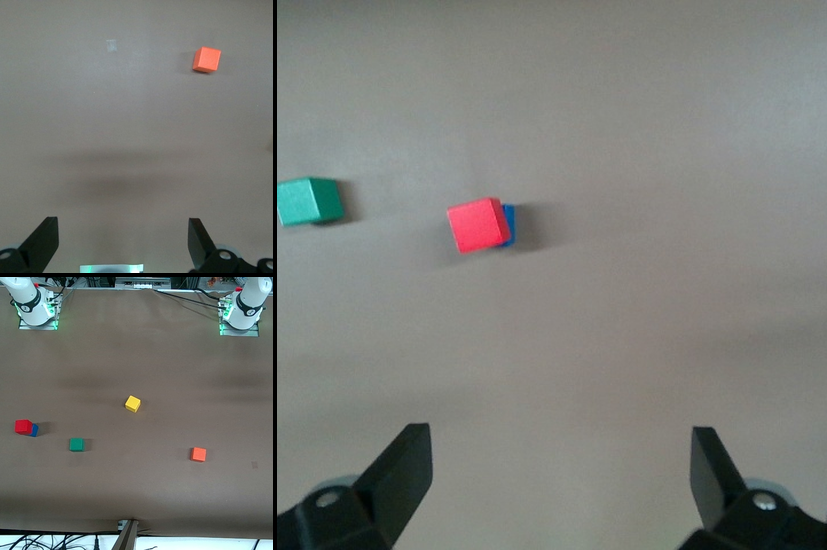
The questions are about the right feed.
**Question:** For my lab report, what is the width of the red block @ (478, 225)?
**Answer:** about 53 mm

